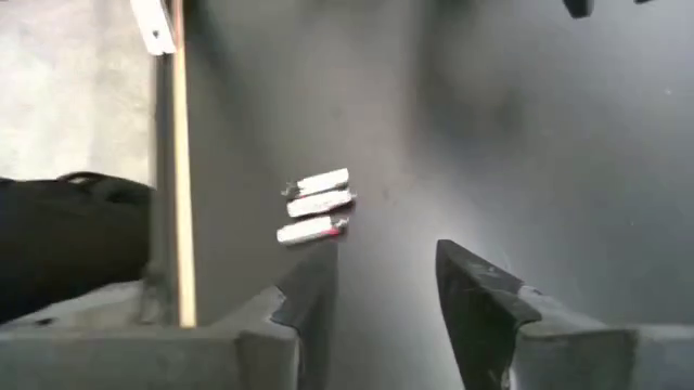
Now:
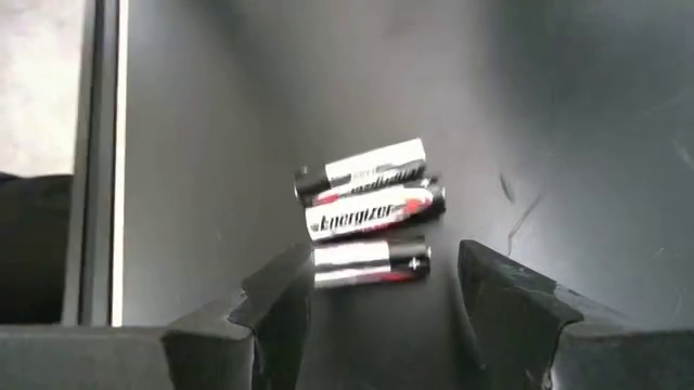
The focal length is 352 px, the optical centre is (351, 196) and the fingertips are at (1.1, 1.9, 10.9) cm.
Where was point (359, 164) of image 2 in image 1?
[317, 179]
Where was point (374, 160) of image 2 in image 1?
[324, 178]
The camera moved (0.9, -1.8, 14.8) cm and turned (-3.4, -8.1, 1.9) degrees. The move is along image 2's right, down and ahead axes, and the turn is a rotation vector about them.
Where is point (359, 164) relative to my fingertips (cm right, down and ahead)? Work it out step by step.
Same point in image 1: (317, 179)
Lens distortion: small
Corrected for the turn = (317, 179) rotated by (3.4, 8.1, -1.9) degrees = (366, 158)
Shift in x = 366 − 359 = 7 px, too small to triangulate
Estimated depth ≈ 13.0 cm
Right of the camera = (x − centre x) × depth / focal length = (359 − 351) × 13.0 / 352 = 0.3 cm
Down from the camera = (y − centre y) × depth / focal length = (164 − 196) × 13.0 / 352 = -1.2 cm
From the fingertips = (right, down, depth) − fingertips = (0.3, -1.2, 13.0) − (1.1, 1.9, 10.9) = (-0.8, -3.1, 2.1) cm
Would the fingertips close on that exact spot? no
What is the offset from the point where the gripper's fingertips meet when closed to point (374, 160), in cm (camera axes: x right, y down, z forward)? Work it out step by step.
Same point in image 1: (324, 178)
Lens distortion: small
Corrected for the turn = (324, 178) rotated by (3.4, 8.1, -1.9) degrees = (373, 157)
Shift in y = 157 − 160 = -3 px, too small to triangulate
Estimated depth ≈ 13.0 cm
Right of the camera = (x − centre x) × depth / focal length = (374 − 351) × 13.0 / 352 = 0.8 cm
Down from the camera = (y − centre y) × depth / focal length = (160 − 196) × 13.0 / 352 = -1.3 cm
From the fingertips = (right, down, depth) − fingertips = (0.8, -1.3, 13.0) − (1.1, 1.9, 10.9) = (-0.3, -3.2, 2.1) cm
Would the fingertips close on that exact spot? no
